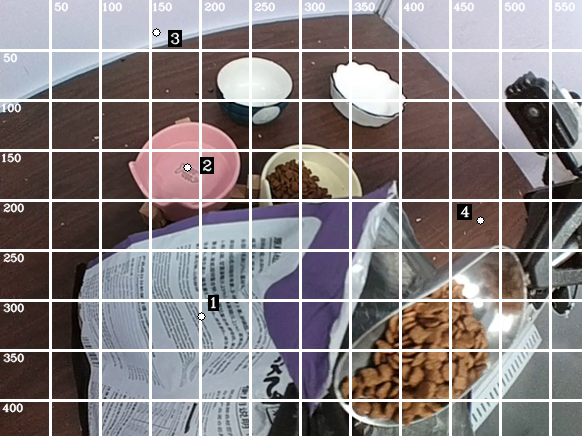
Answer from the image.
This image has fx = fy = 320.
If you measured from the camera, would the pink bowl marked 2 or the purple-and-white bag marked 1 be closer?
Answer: the purple-and-white bag
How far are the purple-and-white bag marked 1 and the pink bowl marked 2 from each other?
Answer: around 26.7 cm
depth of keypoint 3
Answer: around 51.9 cm
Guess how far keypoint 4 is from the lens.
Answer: around 49.8 cm
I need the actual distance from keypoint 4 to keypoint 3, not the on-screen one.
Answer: around 69.4 cm
